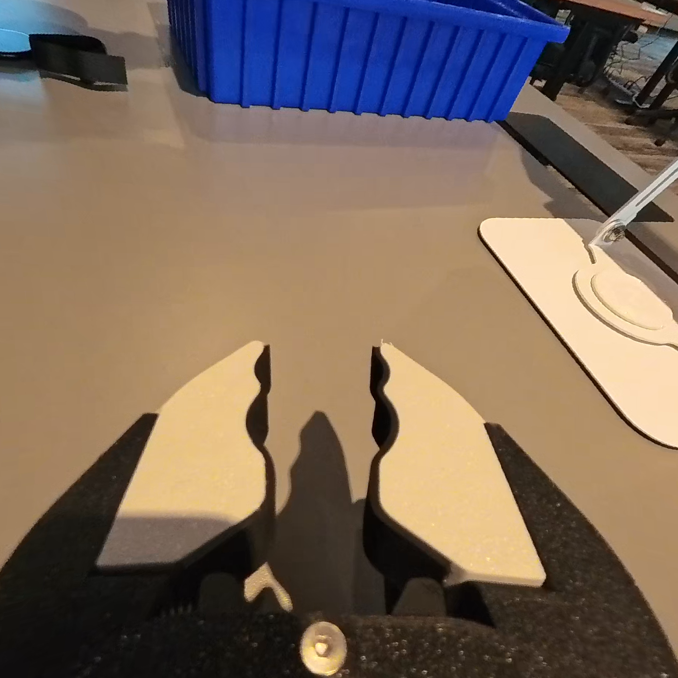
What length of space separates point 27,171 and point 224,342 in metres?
0.199

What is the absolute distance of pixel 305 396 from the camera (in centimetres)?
20.5

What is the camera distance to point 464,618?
63 mm

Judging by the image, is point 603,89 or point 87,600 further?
point 603,89

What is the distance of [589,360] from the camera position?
27.2 centimetres

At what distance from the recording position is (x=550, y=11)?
2.111 m

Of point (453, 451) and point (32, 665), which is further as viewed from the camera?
point (453, 451)

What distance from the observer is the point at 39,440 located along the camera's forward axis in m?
0.158

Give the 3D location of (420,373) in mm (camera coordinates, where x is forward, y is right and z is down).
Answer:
(112, 23, 10)

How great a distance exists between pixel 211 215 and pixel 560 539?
284 mm

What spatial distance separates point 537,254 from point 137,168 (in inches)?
12.96

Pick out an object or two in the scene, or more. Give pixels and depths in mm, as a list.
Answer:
- blue bin [348,50]: 416 mm
- bare grey table [155,233]: 261 mm

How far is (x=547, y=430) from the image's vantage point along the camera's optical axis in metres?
0.228

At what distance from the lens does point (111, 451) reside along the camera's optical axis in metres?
0.078

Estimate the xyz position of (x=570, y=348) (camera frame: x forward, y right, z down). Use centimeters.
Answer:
(27.9, 15.8, 0.8)

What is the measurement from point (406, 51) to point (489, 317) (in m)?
0.325

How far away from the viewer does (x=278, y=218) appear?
0.997ft

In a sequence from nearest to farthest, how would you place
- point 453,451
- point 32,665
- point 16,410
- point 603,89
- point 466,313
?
point 32,665 → point 453,451 → point 16,410 → point 466,313 → point 603,89
